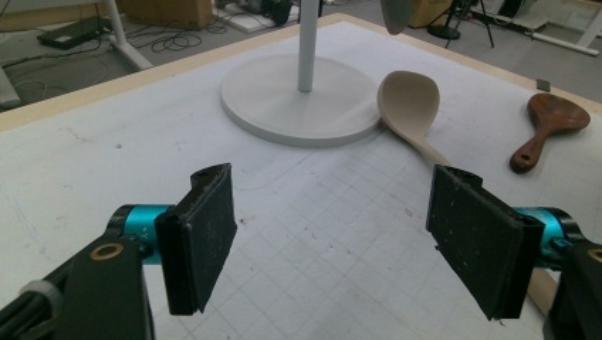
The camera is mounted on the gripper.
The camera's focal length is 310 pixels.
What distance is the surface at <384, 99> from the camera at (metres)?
0.342 m
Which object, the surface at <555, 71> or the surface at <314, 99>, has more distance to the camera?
the surface at <555, 71>
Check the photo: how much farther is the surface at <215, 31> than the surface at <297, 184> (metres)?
1.786 m
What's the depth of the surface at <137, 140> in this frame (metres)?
0.310 m
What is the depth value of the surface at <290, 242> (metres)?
0.241 m
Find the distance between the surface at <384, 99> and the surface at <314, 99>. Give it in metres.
0.084 m
